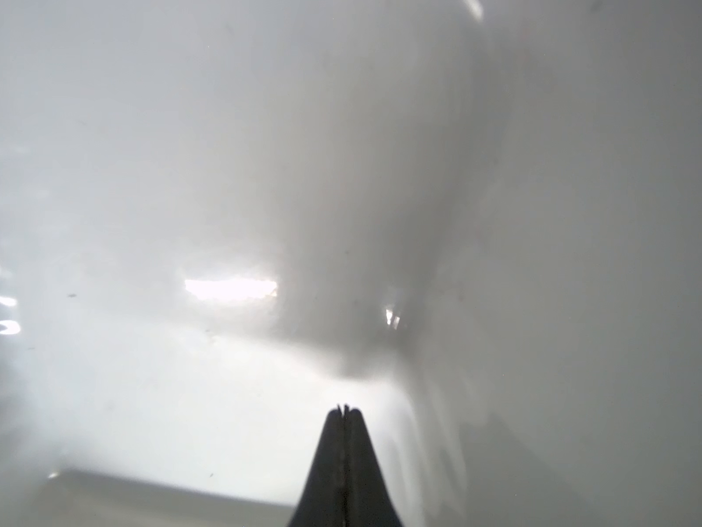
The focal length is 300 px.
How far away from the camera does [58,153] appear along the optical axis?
7.3 centimetres

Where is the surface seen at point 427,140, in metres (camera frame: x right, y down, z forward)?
(0.018, -0.028, 0.072)

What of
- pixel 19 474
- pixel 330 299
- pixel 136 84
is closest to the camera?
pixel 136 84

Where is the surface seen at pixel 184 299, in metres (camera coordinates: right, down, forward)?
(-0.051, 0.010, 0.090)

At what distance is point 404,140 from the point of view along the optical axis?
72 millimetres

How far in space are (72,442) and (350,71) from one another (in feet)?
0.55

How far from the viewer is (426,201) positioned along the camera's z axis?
0.08 m

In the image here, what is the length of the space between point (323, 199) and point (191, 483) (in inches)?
5.35

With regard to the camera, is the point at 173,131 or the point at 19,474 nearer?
the point at 173,131

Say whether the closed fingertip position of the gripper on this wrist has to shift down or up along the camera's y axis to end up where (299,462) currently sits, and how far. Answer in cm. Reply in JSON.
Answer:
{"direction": "down", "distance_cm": 2.9}

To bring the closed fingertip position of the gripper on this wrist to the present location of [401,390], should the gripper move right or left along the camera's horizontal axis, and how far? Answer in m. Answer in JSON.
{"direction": "right", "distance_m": 0.019}

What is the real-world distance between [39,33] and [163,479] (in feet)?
0.50

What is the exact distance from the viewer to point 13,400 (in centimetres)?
10.7

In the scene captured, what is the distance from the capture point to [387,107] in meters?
0.07

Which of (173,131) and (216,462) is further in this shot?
(216,462)

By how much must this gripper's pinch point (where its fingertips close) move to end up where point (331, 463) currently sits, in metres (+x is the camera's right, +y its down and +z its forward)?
(-0.004, -0.005, -0.025)

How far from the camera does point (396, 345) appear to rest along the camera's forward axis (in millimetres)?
100

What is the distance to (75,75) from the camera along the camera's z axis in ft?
0.21

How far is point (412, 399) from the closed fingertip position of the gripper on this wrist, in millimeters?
27

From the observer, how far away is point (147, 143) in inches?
2.78

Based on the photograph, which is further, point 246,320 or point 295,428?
point 295,428

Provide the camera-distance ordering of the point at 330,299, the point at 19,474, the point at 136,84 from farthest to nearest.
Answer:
the point at 19,474 → the point at 330,299 → the point at 136,84

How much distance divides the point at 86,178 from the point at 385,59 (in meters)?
0.08

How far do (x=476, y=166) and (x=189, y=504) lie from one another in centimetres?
17.1

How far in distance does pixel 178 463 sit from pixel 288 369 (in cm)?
7.0

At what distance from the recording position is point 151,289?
0.09 meters

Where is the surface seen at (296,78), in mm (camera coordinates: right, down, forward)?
(-12, -39, 66)
